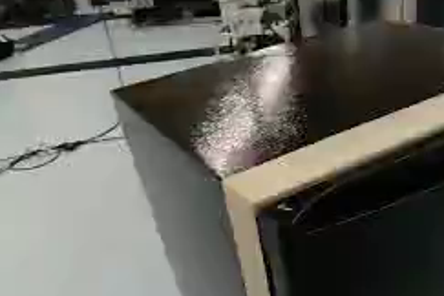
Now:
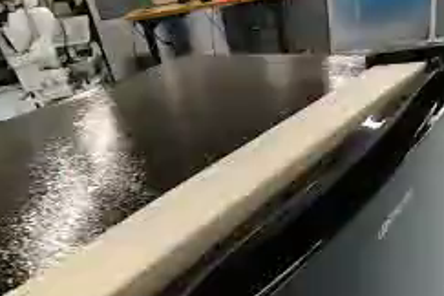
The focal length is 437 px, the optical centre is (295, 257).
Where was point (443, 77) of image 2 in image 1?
out of view
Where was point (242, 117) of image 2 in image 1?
[403, 88]
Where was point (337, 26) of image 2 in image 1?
out of view
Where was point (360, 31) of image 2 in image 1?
out of view
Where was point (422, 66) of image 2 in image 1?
out of view
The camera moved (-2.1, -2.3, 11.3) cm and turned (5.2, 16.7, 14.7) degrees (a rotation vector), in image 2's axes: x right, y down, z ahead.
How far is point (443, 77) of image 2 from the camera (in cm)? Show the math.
Same point in image 1: out of view, so can't triangulate
Estimated depth ≈ 42.5 cm
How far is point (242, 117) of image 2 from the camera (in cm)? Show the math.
Same point in image 1: (403, 88)
Lens distortion: small
Corrected for the turn = (403, 88) rotated by (-5.2, -16.7, -14.7) degrees = (234, 129)
Shift in y = 129 - 117 = 12 px
Pixels from centre = 129 - 257 = -128 px
Depth = (focal length · move down - pixels from centre · move ahead) / shift = (437 · (-2.3) - (-128) · 11.3) / 12 = (-1005.1 - (-1446.4)) / 12 = 441.3 / 12 = 36.8 cm
